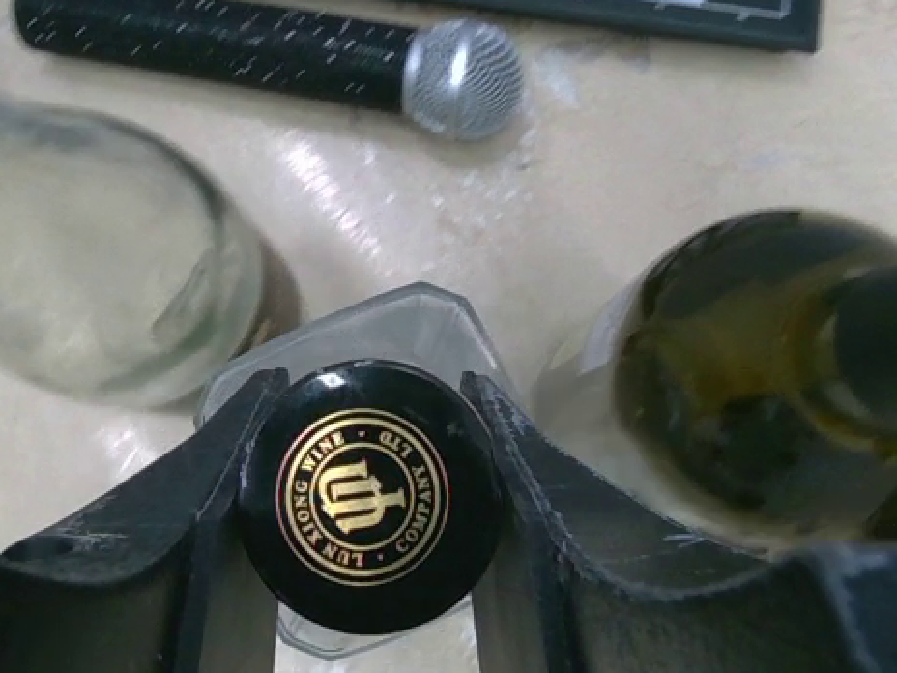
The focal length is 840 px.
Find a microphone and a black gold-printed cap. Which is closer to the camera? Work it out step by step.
Microphone: at (437, 74), depth ~ 34.5 cm
Black gold-printed cap: at (370, 503), depth ~ 10.1 cm
Depths: 10.1 < 34.5
Closer: black gold-printed cap
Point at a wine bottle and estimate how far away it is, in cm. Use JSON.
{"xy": [785, 381], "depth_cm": 14.8}
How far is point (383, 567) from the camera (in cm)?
10.1
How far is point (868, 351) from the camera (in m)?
0.120
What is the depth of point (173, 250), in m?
0.214
